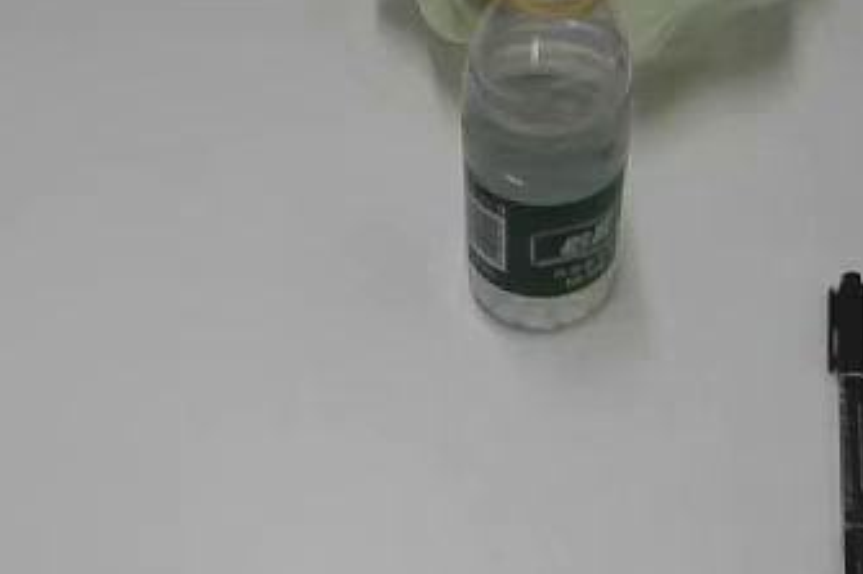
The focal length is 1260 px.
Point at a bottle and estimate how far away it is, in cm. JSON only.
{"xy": [550, 73], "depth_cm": 40.7}
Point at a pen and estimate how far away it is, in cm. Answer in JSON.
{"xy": [848, 302], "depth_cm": 49.1}
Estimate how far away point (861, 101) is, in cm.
55.6
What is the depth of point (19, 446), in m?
0.49
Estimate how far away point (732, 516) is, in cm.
45.4
